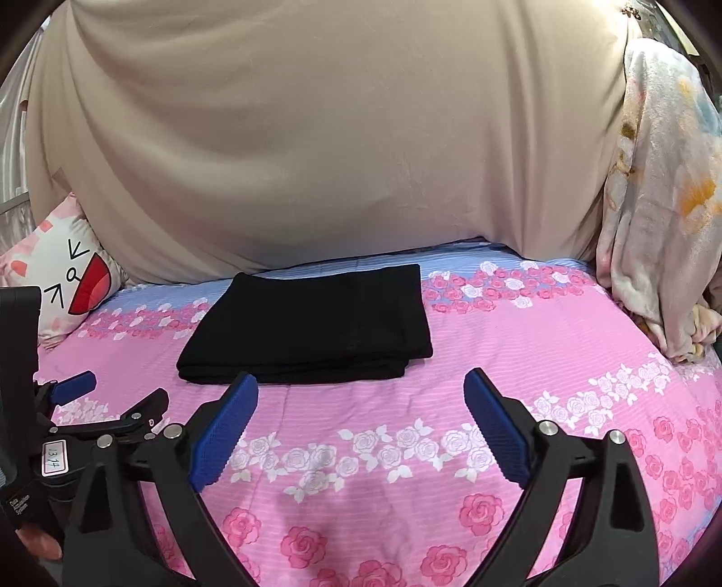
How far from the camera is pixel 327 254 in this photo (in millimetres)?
522

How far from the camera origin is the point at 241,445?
9.10 inches

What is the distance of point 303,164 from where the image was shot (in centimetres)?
38.2

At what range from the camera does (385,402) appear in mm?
270

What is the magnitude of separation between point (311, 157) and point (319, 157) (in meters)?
0.012

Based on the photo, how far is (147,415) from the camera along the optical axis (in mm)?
126

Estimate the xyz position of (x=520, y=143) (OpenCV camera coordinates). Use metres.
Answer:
(0.265, -0.249, 0.357)

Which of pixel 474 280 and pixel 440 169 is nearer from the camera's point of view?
pixel 440 169

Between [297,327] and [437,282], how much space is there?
0.250m

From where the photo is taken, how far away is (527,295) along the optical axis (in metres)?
0.397

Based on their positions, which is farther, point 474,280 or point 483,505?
point 474,280

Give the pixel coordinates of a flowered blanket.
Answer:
(664,203)

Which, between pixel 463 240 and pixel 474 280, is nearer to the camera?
pixel 474 280

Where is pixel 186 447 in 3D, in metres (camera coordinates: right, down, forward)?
(-0.052, 0.046, 0.061)

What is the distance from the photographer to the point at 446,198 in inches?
17.10

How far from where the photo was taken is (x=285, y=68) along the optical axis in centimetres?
29.0

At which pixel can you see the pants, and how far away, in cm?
(312,321), 34.0 cm

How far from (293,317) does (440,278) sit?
10.29 inches

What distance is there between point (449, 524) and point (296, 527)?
12.0 cm
